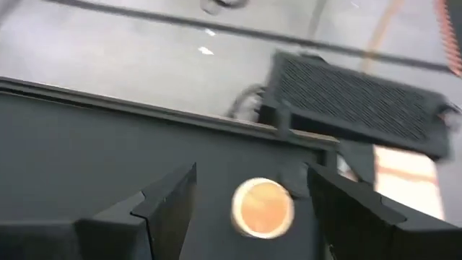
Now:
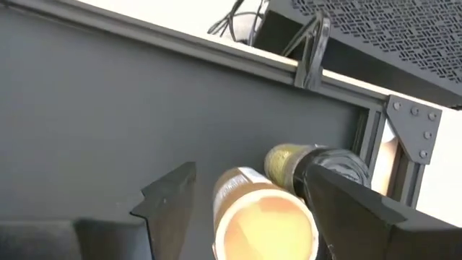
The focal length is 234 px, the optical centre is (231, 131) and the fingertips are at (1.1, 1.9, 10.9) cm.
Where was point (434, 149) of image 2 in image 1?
[381, 174]
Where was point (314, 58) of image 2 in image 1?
[283, 123]
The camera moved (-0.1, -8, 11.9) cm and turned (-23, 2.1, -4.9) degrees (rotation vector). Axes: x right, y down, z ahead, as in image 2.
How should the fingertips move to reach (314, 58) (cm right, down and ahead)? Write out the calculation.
Same point in image 1: (283, 123)
Lens distortion: small
With the camera's turn undone = (283, 123) rotated by (23, -2.1, 4.9) degrees = (283, 27)
Disparity in x = 283 - 314 = -31 px
Pixels from centre = 283 - 231 = 52 px
Depth = (focal length * move right - pixels from centre * move ahead) / disparity = (234 * (-0.1) - 52 * 11.9) / (-31) = (-23.4 - 618.8) / (-31) = -642.2 / (-31) = 20.7 cm
Right of the camera = (x - centre x) * depth / focal length = (314 - 231) * 20.7 / 234 = 7.3 cm
Down from the camera = (y - centre y) * depth / focal length = (58 - 131) * 20.7 / 234 = -6.5 cm
From the fingertips = (right, down, depth) - fingertips = (7.3, -6.5, 20.7) - (1.1, 1.9, 10.9) = (6.2, -8.4, 9.8) cm
Would closing now pinch that exact spot? no
